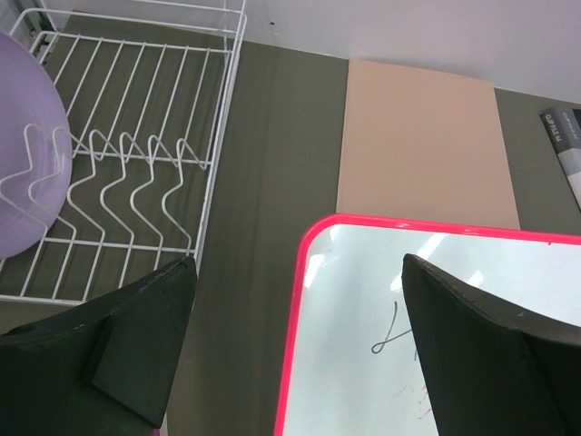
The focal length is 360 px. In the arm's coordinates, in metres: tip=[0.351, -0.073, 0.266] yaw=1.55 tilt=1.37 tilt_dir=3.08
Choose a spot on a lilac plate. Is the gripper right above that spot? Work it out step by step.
Lilac plate: at (29, 95)
Spot straight below the gripper: (254, 348)
Gap right in the image ≈ -0.241 m
Gap up in the image ≈ 0.215 m
Image right, in the arm's axes = (cos(yaw), sin(yaw)) = (cos(1.55), sin(1.55)) = (0.021, 1.000)
Image up, in the arm's axes = (-sin(yaw), cos(yaw)) = (-1.000, 0.021)
Move = gap right × image right + gap up × image up = -0.241 × (0.021, 1.000) + 0.215 × (-1.000, 0.021) = (-0.220, -0.236) m
New position = tip + move = (0.351, -0.073) + (-0.220, -0.236) = (0.131, -0.309) m
Length of the move = √((-0.220)² + (-0.236)²) = 0.323 m
Lined up (within 0.02 m)? 0.323 ≥ 0.02, so no
